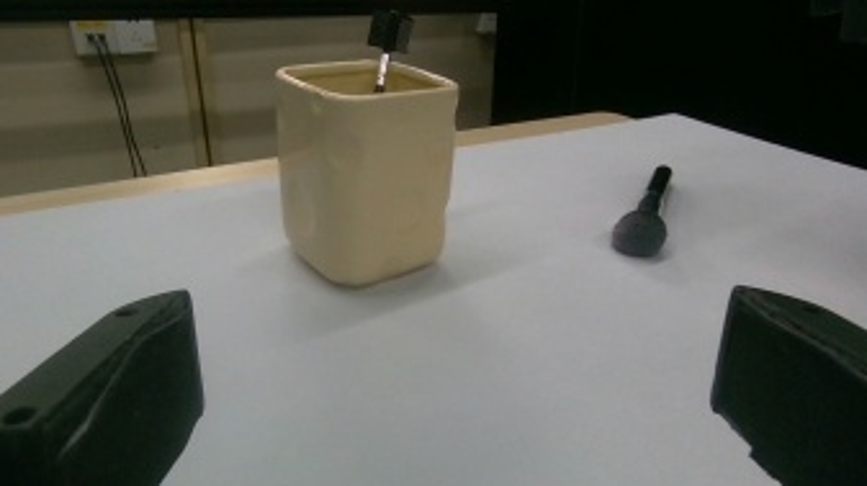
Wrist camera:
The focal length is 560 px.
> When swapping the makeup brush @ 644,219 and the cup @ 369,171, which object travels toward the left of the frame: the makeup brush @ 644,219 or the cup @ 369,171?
the makeup brush
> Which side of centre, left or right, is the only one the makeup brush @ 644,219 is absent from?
left
